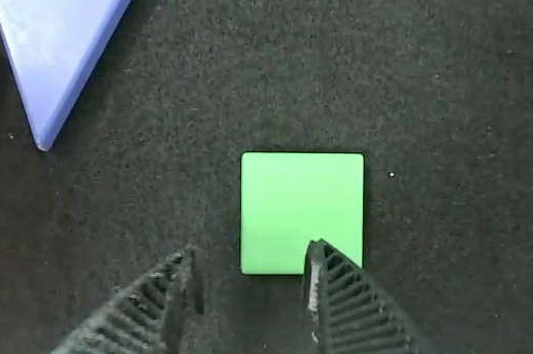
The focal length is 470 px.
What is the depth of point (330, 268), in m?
0.116
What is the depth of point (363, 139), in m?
0.144
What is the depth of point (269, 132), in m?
0.144
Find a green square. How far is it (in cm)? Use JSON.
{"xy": [301, 199], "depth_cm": 13.7}
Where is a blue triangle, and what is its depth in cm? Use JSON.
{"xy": [58, 15], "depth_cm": 13.5}
